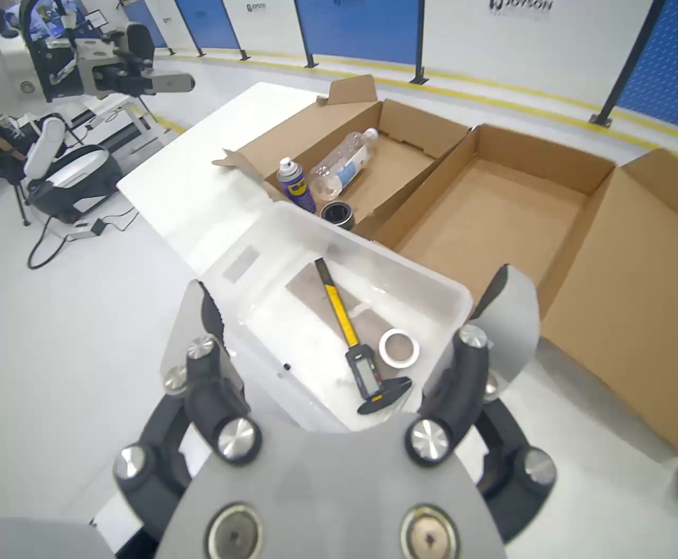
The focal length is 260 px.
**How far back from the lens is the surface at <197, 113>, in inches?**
Roughly 107.1 inches.

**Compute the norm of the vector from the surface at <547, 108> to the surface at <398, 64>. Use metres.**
Roughly 1.403 metres.

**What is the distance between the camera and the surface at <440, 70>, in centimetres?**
Roughly 218.1 centimetres.

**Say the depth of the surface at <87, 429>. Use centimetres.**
Roughly 106.0 centimetres.

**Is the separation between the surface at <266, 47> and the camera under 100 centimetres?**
Nope.

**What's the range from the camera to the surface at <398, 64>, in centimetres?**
Roughly 238.1 centimetres.

